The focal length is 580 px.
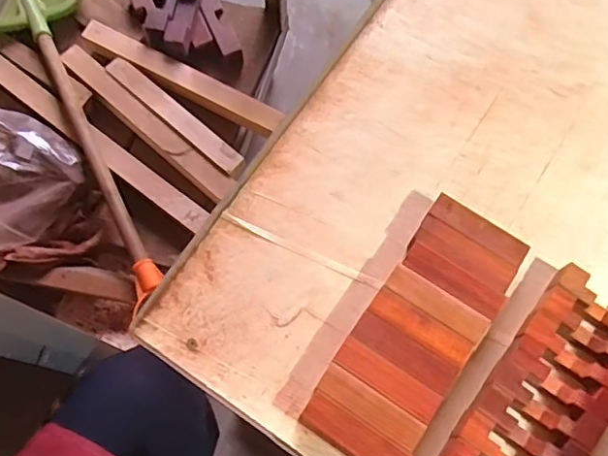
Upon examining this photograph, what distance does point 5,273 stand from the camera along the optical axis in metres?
0.83

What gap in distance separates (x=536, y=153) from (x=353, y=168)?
0.506 ft

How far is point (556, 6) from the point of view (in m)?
0.55

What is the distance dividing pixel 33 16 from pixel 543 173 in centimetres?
85.1

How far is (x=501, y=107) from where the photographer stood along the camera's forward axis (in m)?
0.51

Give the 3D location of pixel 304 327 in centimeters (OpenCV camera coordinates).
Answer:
(-0.1, 7.7, 44.0)

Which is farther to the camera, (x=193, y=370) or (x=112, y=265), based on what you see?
(x=112, y=265)

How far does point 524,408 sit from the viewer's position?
1.352ft

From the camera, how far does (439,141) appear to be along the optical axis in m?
0.50

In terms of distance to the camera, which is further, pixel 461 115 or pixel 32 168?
pixel 32 168

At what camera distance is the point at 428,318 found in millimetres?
422

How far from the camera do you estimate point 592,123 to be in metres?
0.51

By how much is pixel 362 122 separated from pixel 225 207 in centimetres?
13.8

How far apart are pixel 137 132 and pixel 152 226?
6.52 inches

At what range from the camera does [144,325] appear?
435mm

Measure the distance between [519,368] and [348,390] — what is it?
122 mm

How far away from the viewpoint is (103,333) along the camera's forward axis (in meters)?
0.88

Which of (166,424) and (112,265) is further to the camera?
(112,265)

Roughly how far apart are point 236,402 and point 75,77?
0.72 metres

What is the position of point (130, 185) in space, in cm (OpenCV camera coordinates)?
(-26.7, -6.2, 88.4)

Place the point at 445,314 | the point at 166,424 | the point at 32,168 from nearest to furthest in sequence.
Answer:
1. the point at 445,314
2. the point at 166,424
3. the point at 32,168

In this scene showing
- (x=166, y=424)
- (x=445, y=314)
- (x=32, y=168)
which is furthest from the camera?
(x=32, y=168)

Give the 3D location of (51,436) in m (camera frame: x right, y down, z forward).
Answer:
(-0.210, 0.173, 0.461)
